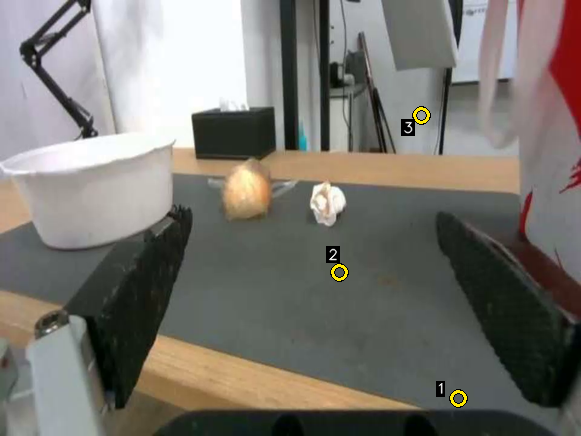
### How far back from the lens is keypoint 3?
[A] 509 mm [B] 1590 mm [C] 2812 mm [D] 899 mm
[C] 2812 mm

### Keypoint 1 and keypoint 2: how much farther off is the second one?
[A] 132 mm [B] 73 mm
[A] 132 mm

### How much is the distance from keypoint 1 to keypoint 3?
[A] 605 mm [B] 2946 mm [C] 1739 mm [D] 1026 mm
[B] 2946 mm

